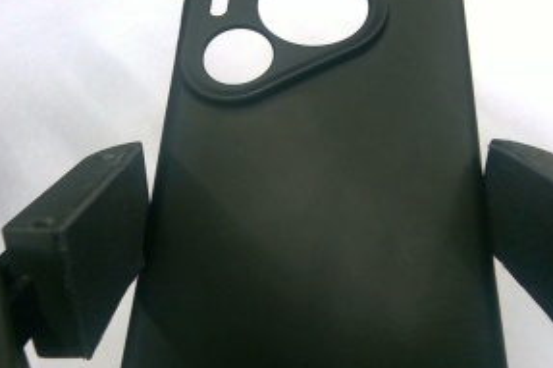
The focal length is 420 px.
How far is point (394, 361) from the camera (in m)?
0.075
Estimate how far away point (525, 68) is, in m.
0.244
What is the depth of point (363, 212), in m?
0.086
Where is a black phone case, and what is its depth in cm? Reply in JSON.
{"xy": [316, 297], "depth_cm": 8.0}
